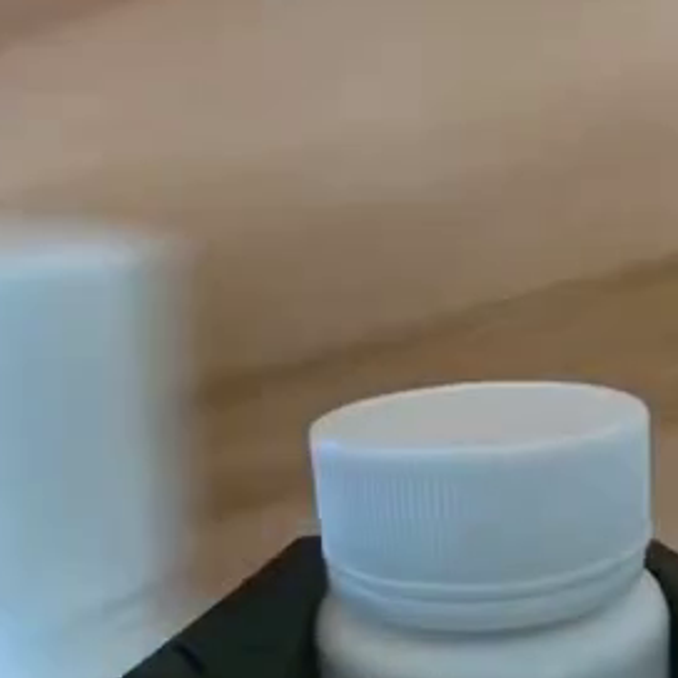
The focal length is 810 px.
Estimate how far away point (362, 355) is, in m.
0.135
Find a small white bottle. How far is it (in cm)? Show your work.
Location: (497, 624)
Opposite edges: (320, 649), (666, 636)
Apparent size = √((666 - 320)² + (649 - 636)²) = 346 px
Real size ≈ 3.5 cm
Depth = focal length × real size / apparent size = 810 × 3.5 / 346 = 8.2 cm
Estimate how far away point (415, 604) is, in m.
0.077
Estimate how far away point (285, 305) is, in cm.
13.6
